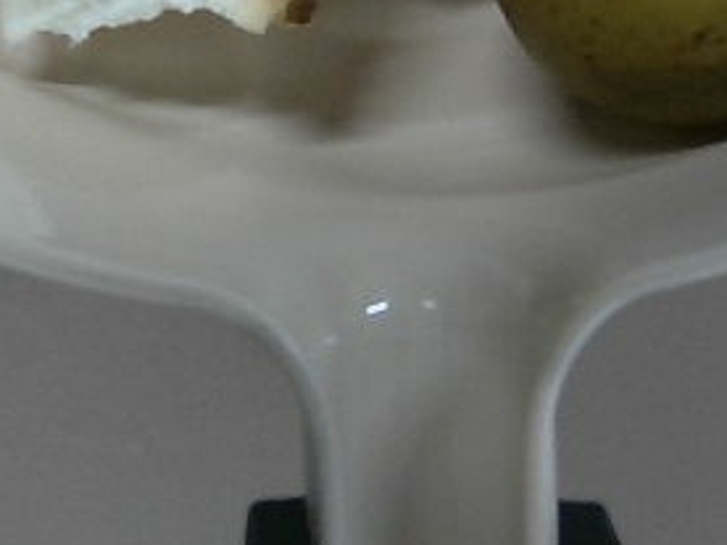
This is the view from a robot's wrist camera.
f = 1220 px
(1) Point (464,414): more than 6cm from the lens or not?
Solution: Yes
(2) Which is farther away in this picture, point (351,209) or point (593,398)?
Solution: point (593,398)
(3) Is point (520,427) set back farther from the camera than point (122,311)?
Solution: No
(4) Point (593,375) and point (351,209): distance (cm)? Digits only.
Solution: 18.0
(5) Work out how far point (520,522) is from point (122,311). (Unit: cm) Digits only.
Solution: 19.9
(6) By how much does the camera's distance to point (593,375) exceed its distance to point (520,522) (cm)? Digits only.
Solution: 19.5
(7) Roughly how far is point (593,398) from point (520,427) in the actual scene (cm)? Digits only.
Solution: 20.0
